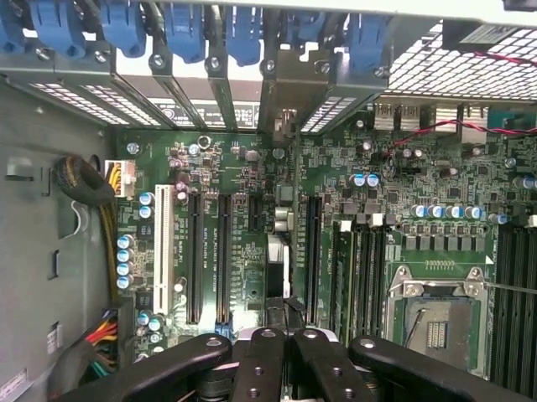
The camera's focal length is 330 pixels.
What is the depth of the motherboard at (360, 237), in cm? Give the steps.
Actual size ~ 27.3 cm
Edges: (119, 224), (497, 245)
Apparent size = sqrt((497 - 119)**2 + (245 - 224)**2) = 379 px
Depth = focal length * actual size / apparent size = 330 * 27.3 / 379 = 23.8 cm
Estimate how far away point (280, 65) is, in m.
0.12
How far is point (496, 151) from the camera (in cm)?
24.0
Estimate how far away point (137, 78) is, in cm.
12.7
